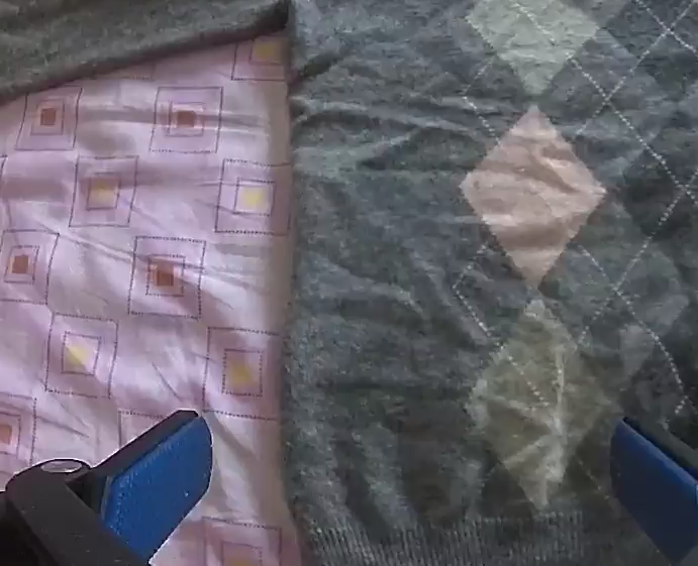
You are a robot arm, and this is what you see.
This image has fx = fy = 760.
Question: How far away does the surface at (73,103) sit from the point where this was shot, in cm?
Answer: 38.0 cm.

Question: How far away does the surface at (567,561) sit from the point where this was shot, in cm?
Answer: 28.9 cm.

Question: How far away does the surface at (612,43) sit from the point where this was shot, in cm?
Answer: 35.9 cm.

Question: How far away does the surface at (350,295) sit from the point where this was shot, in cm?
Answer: 32.8 cm.

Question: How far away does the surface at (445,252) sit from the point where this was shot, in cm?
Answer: 32.9 cm.

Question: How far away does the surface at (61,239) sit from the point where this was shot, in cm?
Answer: 35.9 cm.

